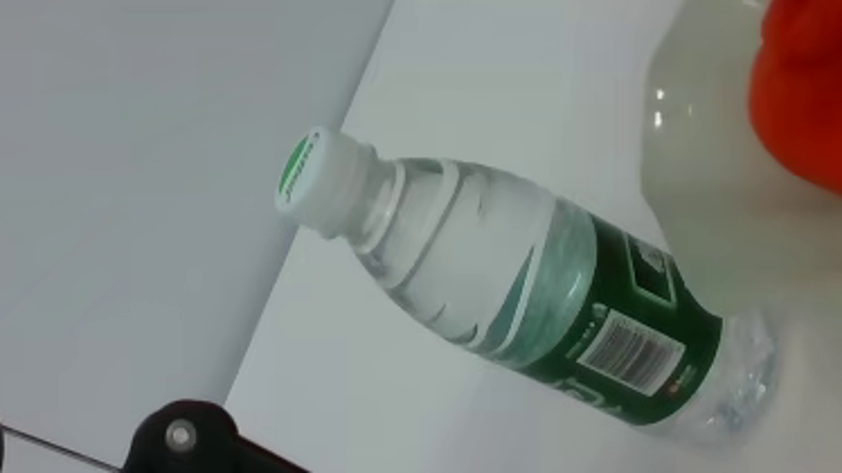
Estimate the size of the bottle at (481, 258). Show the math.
Physical size ≈ 18.2 cm
Edges: (289, 162), (765, 400)
Size in pixels = √((765 - 289)² + (400 - 162)²) = 532 px
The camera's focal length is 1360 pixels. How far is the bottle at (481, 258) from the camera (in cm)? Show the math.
Depth = focal length × physical size / size in pixels = 1360 × 18.2 / 532 = 46.5 cm
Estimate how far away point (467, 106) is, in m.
0.77
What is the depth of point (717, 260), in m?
0.44
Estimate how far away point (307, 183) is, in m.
0.42
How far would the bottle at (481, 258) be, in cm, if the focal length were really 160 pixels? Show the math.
Depth = focal length × physical size / size in pixels = 160 × 18.2 / 532 = 5.5 cm
